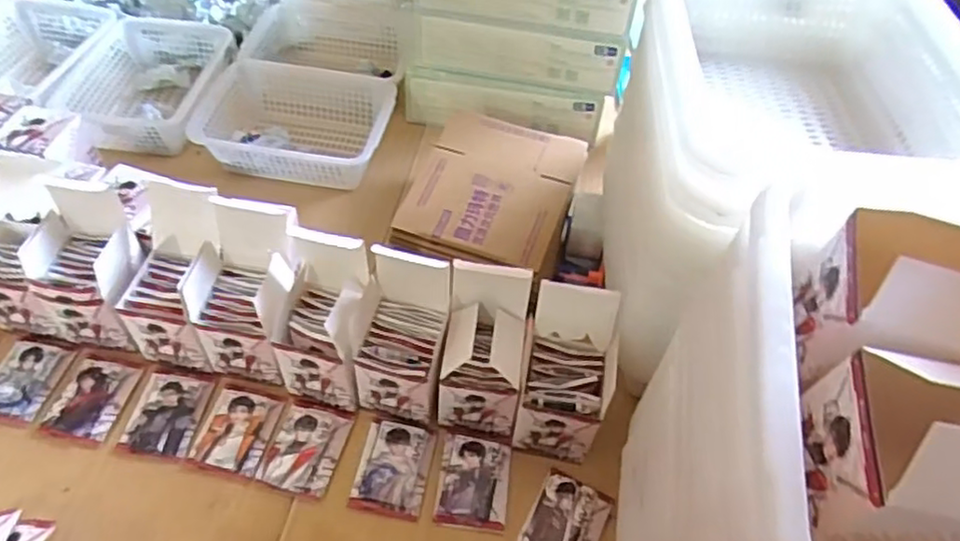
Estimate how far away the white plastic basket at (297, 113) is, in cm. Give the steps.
Endpoints: (196, 109), (383, 136)
Physical size ≈ 28.4 cm
Apparent size = sqrt((383 - 196)^2 + (136 - 109)^2) = 189 px
Focal length ≈ 680 px
Depth = focal length * physical size / apparent size = 680 * 28.4 / 189 = 102.2 cm
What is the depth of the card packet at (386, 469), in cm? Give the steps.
Endpoints: (402, 423), (383, 514)
Physical size ≈ 9.8 cm
Apparent size = sqrt((402 - 383)^2 + (514 - 423)^2) = 93 px
Depth = focal length * physical size / apparent size = 680 * 9.8 / 93 = 71.7 cm
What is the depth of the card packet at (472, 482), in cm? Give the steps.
Endpoints: (480, 438), (467, 527)
Physical size ≈ 9.5 cm
Apparent size = sqrt((480 - 467)^2 + (527 - 438)^2) = 90 px
Depth = focal length * physical size / apparent size = 680 * 9.5 / 90 = 71.8 cm
